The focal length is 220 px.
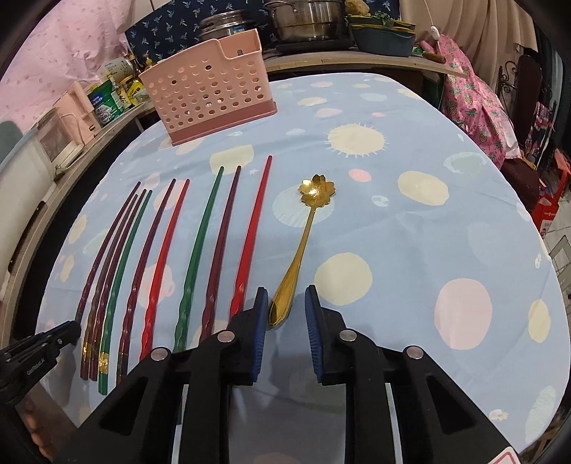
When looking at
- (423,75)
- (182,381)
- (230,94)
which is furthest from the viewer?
(423,75)

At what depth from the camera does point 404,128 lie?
21.7cm

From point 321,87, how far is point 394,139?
9.57 inches

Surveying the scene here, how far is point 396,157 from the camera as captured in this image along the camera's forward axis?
18.7cm

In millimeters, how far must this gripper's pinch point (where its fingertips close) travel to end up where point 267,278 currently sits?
23

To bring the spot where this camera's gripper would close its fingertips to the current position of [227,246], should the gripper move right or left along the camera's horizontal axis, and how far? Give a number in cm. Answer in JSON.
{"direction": "left", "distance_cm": 4.7}

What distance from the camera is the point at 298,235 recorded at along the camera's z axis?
0.158m

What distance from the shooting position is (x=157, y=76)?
0.216 m

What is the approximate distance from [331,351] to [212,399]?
0.146 feet

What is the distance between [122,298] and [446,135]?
0.396 meters

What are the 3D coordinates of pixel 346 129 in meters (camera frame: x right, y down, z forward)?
(0.069, -0.129, 0.230)

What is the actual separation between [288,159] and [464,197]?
17.4cm

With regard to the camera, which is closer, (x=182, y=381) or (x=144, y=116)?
(x=182, y=381)

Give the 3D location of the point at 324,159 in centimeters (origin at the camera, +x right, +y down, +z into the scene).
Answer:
(3.6, -7.7, 20.2)

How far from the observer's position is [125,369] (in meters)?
0.115

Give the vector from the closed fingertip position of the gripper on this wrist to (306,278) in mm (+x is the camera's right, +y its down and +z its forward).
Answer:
(11, -13, 8)

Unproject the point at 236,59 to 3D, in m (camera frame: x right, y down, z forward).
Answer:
(-0.070, -0.247, 0.223)

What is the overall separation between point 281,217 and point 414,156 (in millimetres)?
148

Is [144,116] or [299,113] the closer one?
[299,113]

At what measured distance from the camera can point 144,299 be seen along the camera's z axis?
5.95 inches

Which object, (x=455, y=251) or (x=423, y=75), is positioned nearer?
(x=455, y=251)

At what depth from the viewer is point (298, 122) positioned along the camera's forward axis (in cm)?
26.2

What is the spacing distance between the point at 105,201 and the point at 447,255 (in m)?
0.452

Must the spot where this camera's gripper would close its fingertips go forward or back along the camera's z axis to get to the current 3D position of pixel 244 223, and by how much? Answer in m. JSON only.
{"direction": "forward", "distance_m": 0.046}

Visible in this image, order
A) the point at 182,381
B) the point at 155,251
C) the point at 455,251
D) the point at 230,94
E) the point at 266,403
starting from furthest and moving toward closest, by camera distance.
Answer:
the point at 230,94, the point at 155,251, the point at 455,251, the point at 266,403, the point at 182,381

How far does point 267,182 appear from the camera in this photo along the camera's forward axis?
199mm

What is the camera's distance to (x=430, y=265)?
0.397ft
